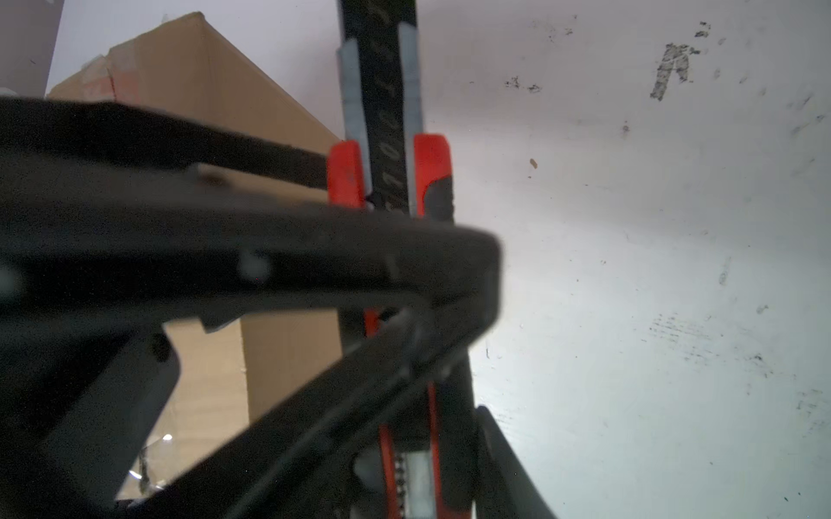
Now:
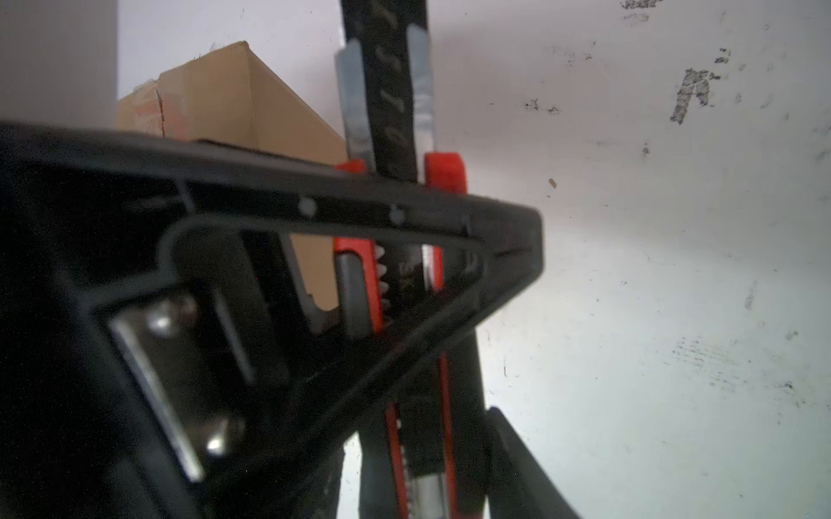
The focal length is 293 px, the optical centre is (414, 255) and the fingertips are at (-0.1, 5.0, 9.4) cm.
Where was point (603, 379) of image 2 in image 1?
[582, 358]
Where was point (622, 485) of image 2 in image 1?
[600, 458]
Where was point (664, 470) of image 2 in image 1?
[640, 443]
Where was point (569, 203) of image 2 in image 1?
[549, 183]
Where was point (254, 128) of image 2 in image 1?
[213, 105]
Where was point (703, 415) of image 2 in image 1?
[677, 389]
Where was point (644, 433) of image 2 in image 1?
[621, 408]
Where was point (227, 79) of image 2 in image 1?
[182, 52]
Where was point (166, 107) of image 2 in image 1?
[118, 85]
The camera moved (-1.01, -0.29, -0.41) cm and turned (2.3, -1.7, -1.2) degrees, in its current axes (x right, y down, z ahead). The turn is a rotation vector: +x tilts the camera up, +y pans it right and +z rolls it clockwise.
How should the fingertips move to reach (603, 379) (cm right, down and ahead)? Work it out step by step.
Same point in image 1: (582, 358)
Lens distortion: small
With the camera's turn undone = (582, 358) rotated by (-2.3, 1.7, 1.2) degrees = (594, 377)
Disparity in x = 594 - 603 = -9 px, too small to triangulate
Depth by eye ≈ 24.3 cm
Right of the camera ≈ 15.8 cm
Down from the camera ≈ 9.7 cm
From the fingertips = (right, down, depth) - fingertips = (15.8, 9.7, 24.3) - (-0.1, 5.0, 9.4) = (15.9, 4.7, 14.9) cm
Would closing now pinch that exact spot? no
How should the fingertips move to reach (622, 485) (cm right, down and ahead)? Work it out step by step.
Same point in image 1: (600, 458)
Lens distortion: small
With the camera's turn undone = (600, 458) rotated by (-2.3, 1.7, 1.2) degrees = (614, 484)
Disparity in x = 614 - 622 = -8 px, too small to triangulate
Depth by eye ≈ 23.3 cm
Right of the camera ≈ 16.7 cm
Down from the camera ≈ 17.3 cm
From the fingertips = (right, down, depth) - fingertips = (16.7, 17.3, 23.3) - (-0.1, 5.0, 9.4) = (16.8, 12.3, 13.9) cm
Would closing now pinch that exact spot? no
